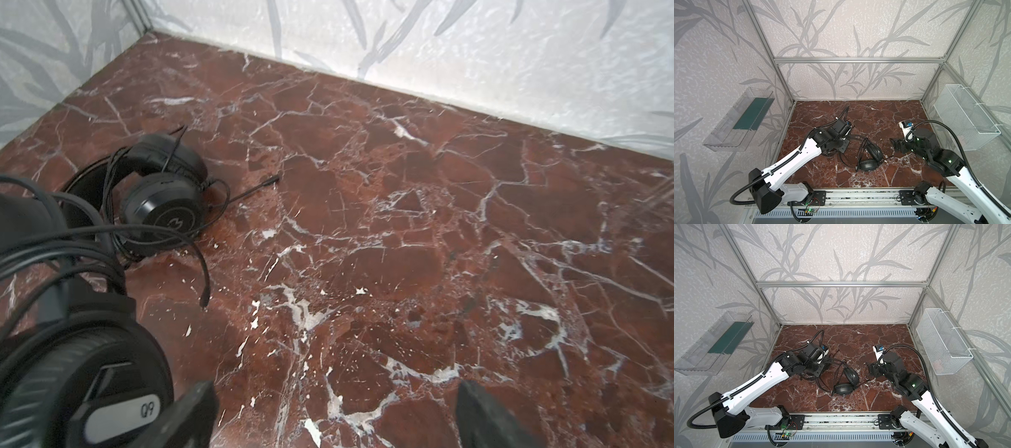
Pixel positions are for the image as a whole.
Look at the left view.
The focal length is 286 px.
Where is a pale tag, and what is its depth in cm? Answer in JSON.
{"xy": [113, 422], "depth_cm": 12.5}
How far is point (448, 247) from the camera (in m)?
0.409
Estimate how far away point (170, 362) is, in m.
0.347
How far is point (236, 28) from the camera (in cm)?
66.1
